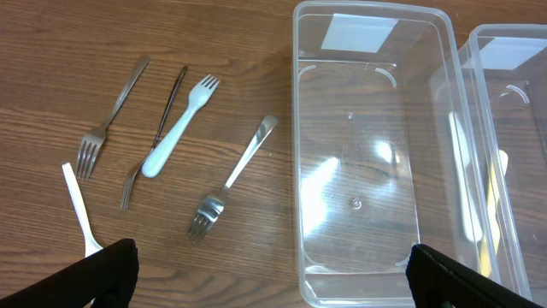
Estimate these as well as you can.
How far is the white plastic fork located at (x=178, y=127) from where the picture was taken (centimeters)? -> 35.9 centimetres.
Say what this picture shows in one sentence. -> Forks and other utensils are scattered on a wooden-looking surface beside two clear plastic bins, with black gripper fingers at the bottom edge.
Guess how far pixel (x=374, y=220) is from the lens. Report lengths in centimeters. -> 35.3 centimetres.
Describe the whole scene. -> Several utensils, including metal forks and a pale blue fork, lie spread out on a dark brown wood-grain surface. To their right are two clear plastic bins side by side, the larger one empty and the other partly out of view with some objects visible through its side. Black gripper fingers reach in from the bottom corners.
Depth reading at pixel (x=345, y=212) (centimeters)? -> 35.3 centimetres.
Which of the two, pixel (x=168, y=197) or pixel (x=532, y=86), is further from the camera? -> Pixel (x=532, y=86).
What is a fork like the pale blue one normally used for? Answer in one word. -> Eating
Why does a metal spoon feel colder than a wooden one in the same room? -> Metal conducts heat away from your hand faster than wood does.
